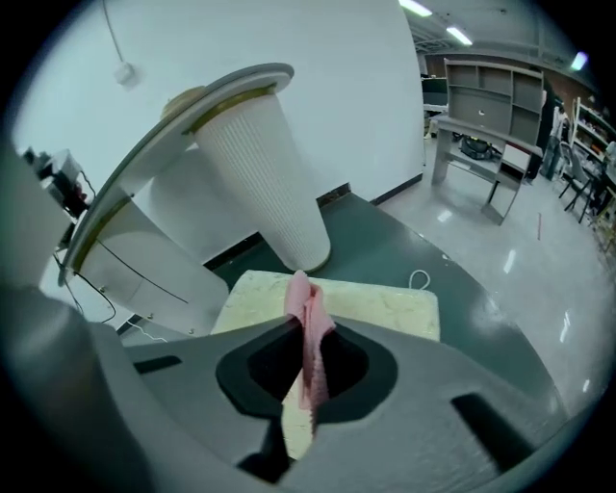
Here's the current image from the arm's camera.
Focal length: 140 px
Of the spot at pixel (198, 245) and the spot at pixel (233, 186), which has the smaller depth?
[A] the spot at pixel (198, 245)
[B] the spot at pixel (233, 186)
[B]
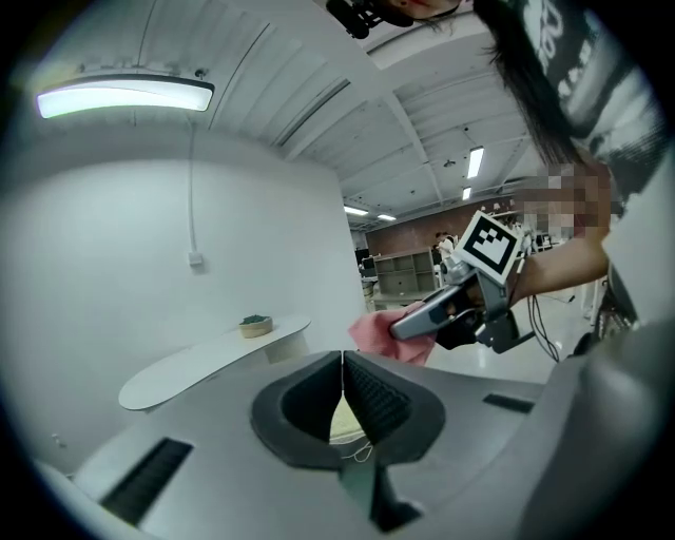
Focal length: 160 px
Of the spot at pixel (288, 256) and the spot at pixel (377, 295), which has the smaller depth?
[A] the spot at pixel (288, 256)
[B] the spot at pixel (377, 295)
[A]
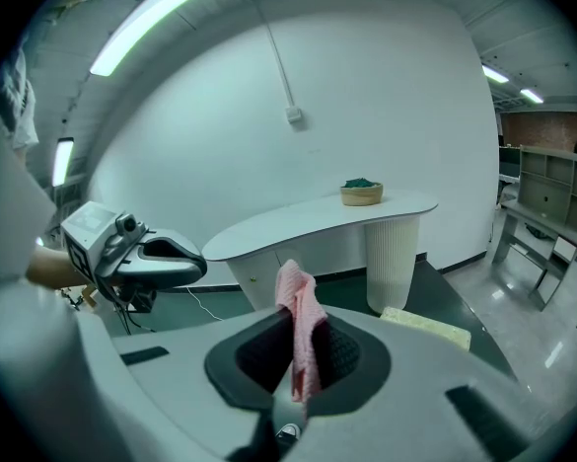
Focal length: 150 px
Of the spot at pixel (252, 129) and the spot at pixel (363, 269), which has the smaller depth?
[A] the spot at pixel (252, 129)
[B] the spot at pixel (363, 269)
[A]
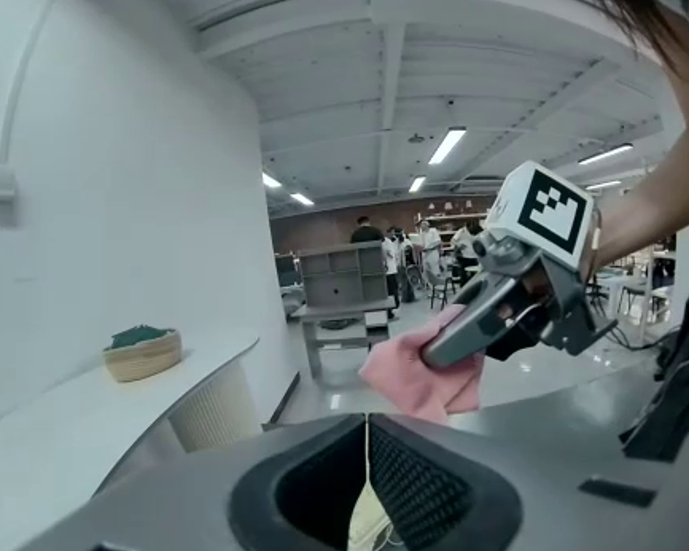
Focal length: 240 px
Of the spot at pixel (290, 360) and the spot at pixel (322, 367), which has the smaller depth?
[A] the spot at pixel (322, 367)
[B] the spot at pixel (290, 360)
[B]
